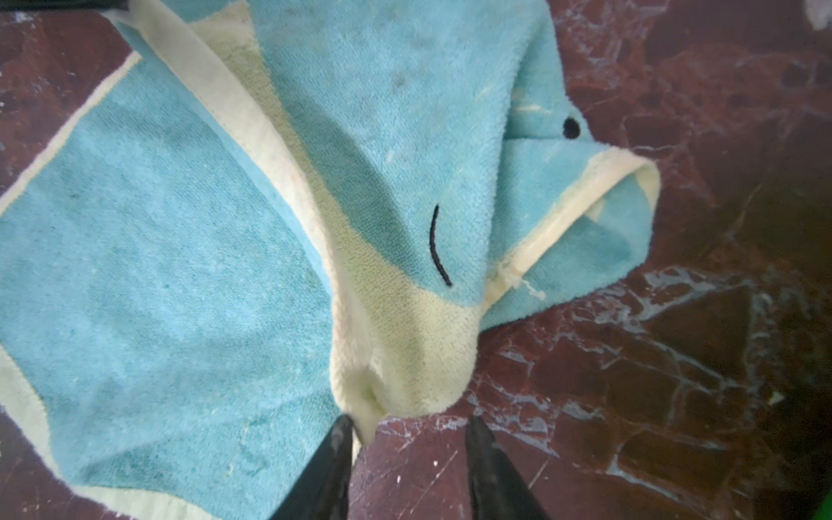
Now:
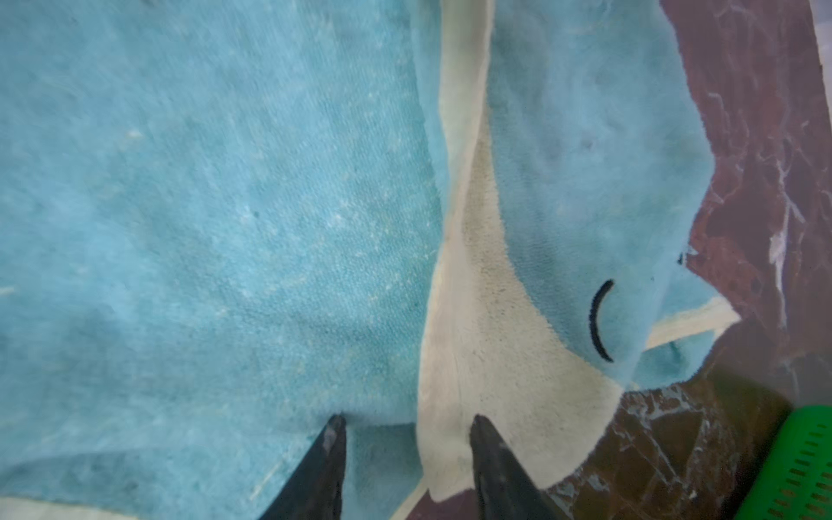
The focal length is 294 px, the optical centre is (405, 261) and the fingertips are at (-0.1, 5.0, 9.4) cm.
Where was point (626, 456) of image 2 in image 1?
[617, 373]
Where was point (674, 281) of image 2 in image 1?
[545, 162]
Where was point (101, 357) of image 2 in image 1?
[111, 401]
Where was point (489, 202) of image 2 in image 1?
[317, 188]
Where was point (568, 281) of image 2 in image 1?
[408, 223]
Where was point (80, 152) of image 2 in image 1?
[77, 294]
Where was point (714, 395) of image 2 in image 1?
[765, 256]
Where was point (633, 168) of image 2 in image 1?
[450, 73]
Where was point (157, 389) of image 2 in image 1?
[130, 412]
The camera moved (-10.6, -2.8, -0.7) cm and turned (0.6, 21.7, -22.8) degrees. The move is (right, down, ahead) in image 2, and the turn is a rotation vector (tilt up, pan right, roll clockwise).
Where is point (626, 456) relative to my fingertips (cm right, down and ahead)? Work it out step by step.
In image 1: (617, 373)
Lens distortion: small
Corrected for the turn = (617, 373) rotated by (-0.6, -21.7, 22.8) degrees = (433, 404)
Disparity in x = 433 - 626 = -193 px
Pixels from centre = 433 - 405 = 28 px
Depth = (focal length * move right - pixels from centre * move ahead) / disparity = (294 * (-10.6) - 28 * (-0.7)) / (-193) = (-3116.4 - (-19.6)) / (-193) = -3096.8 / (-193) = 16.0 cm
Right of the camera ≈ 12.1 cm
Down from the camera ≈ 9.9 cm
From the fingertips = (right, down, depth) - fingertips = (12.1, 9.9, 16.0) - (-0.1, 5.0, 9.4) = (12.2, 4.9, 6.6) cm
Between the fingers? no
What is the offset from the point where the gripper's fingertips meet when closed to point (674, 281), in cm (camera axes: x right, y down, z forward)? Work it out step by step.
In image 1: (545, 162)
Lens distortion: small
Corrected for the turn = (545, 162) rotated by (-0.6, -21.7, 22.8) degrees = (450, 211)
Disparity in x = 450 - 674 = -224 px
Pixels from centre = 450 - 405 = 45 px
Depth = (focal length * move right - pixels from centre * move ahead) / disparity = (294 * (-10.6) - 45 * (-0.7)) / (-224) = (-3116.4 - (-31.5)) / (-224) = -3084.9 / (-224) = 13.8 cm
Right of the camera ≈ 12.7 cm
Down from the camera ≈ 0.8 cm
From the fingertips = (right, down, depth) - fingertips = (12.7, 0.8, 13.8) - (-0.1, 5.0, 9.4) = (12.8, -4.2, 4.4) cm
Between the fingers? no
